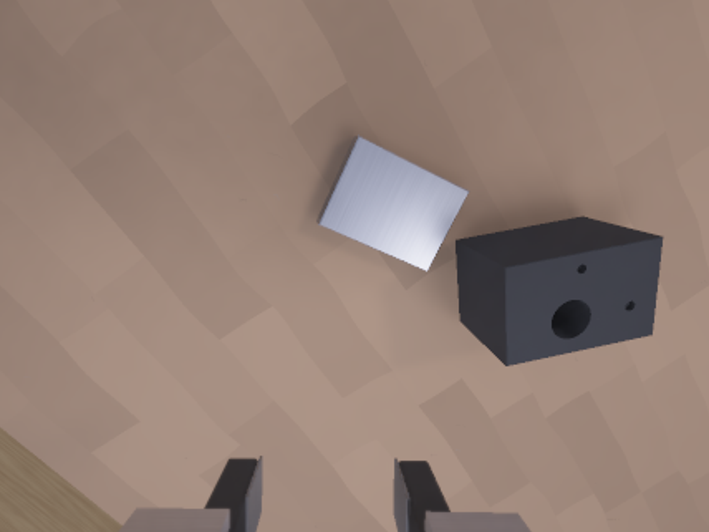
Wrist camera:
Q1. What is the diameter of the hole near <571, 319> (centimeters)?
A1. 2.2 cm

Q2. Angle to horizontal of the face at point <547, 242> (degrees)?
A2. 90°

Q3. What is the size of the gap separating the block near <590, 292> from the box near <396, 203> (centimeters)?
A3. 1.3 cm

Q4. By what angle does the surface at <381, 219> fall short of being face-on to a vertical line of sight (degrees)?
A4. 0°

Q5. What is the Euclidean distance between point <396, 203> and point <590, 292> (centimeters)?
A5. 10.9 cm

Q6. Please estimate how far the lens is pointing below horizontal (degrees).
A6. 70°

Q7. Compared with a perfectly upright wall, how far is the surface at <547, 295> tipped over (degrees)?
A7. 90°

